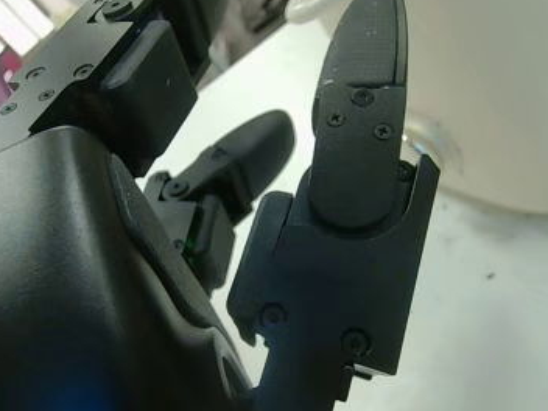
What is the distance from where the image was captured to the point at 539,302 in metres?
0.16

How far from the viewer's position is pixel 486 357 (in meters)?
0.16

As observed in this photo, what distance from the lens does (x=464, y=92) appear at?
160 mm

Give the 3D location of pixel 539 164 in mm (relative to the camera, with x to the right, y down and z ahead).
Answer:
(91, -14, 165)

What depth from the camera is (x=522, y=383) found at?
0.480 feet

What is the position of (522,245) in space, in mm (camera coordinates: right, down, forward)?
(96, 16, 184)

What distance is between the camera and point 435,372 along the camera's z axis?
0.17 metres

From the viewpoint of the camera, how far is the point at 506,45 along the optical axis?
0.14 m

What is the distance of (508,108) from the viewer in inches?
6.13

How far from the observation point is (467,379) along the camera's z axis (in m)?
0.16

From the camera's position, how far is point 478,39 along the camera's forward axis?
0.15m
